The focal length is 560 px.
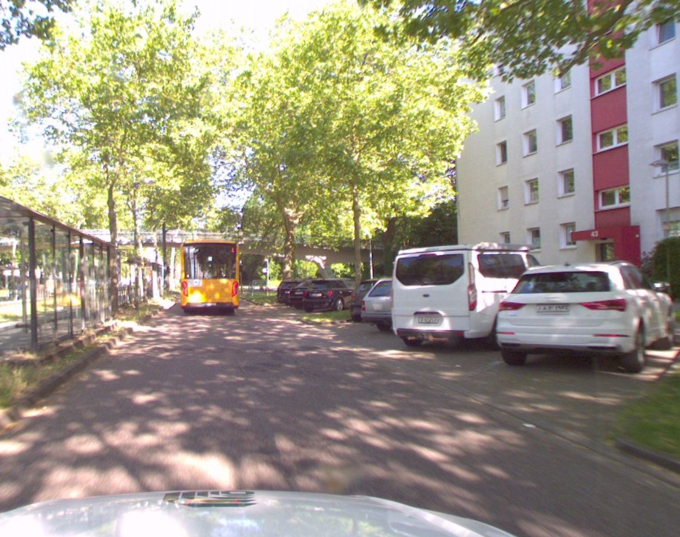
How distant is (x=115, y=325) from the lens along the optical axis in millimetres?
15774

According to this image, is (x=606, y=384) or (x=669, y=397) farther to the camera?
(x=606, y=384)

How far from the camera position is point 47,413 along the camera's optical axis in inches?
233

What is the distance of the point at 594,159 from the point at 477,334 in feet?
76.2

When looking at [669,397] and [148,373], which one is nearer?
[669,397]

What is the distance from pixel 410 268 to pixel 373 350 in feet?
6.12

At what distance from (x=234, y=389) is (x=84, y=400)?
6.81 feet

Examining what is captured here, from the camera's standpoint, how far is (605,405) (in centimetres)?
716

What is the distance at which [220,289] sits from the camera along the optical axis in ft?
75.5

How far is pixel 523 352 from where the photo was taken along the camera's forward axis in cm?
995

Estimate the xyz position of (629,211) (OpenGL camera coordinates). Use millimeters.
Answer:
(12585, 2520, -29839)

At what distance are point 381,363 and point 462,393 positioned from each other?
2.83 m

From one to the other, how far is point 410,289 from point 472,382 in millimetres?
3538

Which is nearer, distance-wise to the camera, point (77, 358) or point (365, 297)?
point (77, 358)

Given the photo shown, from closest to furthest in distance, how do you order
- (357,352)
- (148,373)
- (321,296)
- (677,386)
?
(677,386) < (148,373) < (357,352) < (321,296)

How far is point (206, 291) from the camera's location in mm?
22860

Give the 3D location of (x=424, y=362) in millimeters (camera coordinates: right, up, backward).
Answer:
(1331, -1631, -10440)

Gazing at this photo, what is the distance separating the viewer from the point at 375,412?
6706mm

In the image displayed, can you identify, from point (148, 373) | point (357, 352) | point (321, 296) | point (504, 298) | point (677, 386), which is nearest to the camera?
point (677, 386)

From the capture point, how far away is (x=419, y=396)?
7659mm

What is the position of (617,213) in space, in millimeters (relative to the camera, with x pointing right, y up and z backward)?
(12366, 2542, -30423)

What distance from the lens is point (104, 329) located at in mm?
13827

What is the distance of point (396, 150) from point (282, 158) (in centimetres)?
459
